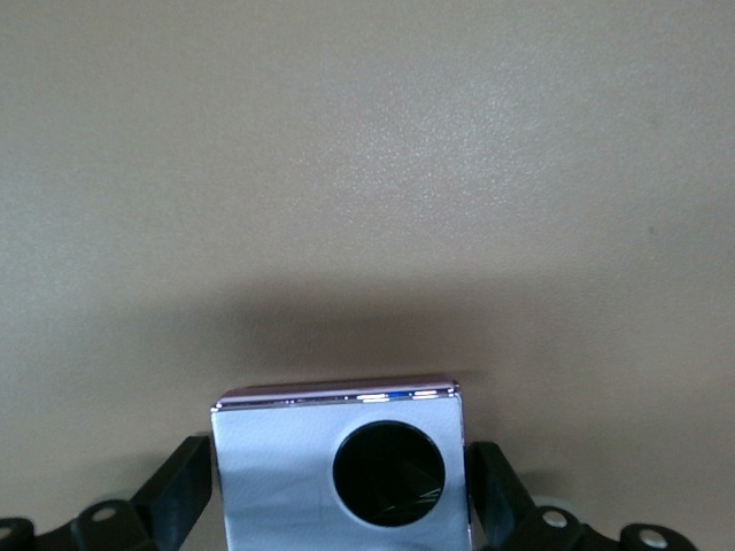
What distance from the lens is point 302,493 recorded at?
0.420 feet

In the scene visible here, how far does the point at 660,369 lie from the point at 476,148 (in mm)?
87

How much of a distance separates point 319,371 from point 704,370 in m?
0.12

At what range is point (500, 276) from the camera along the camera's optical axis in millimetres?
135

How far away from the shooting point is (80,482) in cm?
14.8

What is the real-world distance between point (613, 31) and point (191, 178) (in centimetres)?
13.3

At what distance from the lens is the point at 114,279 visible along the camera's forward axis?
142 mm

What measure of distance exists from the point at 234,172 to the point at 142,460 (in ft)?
0.33

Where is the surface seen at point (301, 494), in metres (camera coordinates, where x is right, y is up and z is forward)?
(-0.020, -0.062, 0.128)

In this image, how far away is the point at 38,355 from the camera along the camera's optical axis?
0.14 meters

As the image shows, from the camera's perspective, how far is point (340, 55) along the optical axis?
132mm

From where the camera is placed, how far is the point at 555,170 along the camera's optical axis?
0.431 feet

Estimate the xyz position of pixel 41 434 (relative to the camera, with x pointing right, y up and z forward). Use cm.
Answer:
(-11.0, -5.2, 14.7)

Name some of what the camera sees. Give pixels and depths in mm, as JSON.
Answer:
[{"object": "lavender phone", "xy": [277, 472], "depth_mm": 128}]

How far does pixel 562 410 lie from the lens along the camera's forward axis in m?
0.14
